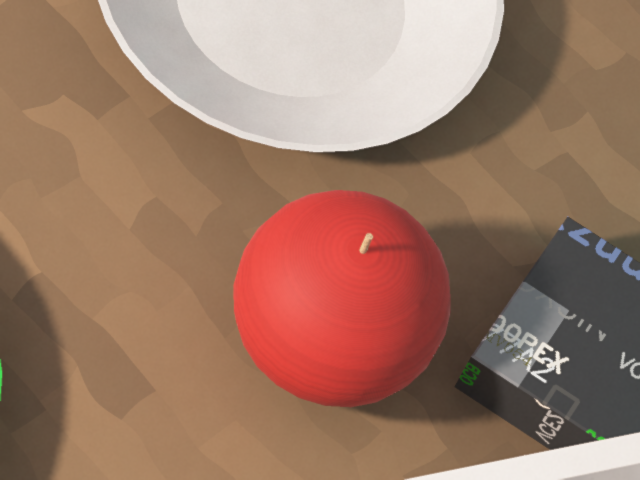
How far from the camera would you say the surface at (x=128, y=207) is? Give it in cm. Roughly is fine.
95 cm
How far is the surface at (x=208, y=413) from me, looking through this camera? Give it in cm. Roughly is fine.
92 cm
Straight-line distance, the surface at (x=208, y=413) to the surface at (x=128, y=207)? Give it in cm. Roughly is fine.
9 cm
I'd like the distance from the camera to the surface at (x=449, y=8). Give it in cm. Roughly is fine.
101 cm
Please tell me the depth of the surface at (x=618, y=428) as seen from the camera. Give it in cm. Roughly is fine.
92 cm
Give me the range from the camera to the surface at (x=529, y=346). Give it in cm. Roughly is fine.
93 cm
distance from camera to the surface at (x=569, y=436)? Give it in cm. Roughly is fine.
92 cm
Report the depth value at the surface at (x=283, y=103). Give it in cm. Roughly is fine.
98 cm
